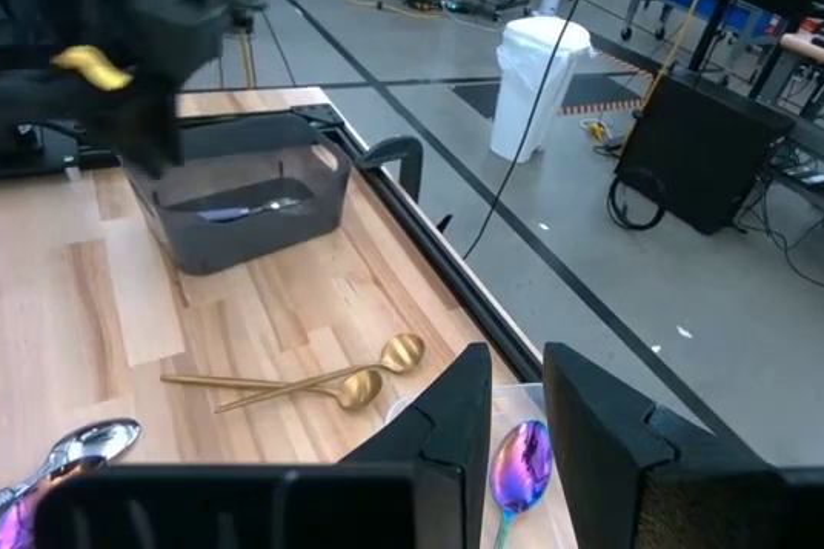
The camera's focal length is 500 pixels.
How far does the TCP still need to travel forward to reach the level of the iridescent spoon near (x=521, y=459)? approx. 19.6 cm
